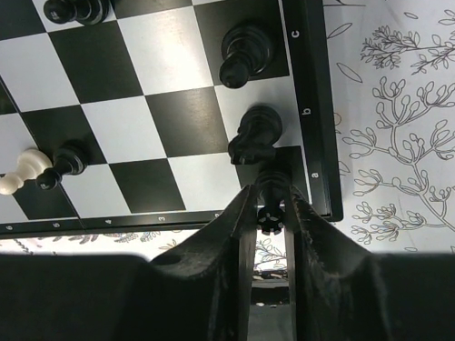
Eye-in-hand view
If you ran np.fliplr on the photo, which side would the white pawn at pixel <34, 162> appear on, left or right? right
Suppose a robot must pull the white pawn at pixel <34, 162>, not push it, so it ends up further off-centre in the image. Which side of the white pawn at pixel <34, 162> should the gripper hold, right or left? left
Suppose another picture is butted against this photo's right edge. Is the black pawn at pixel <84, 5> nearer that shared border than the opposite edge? no
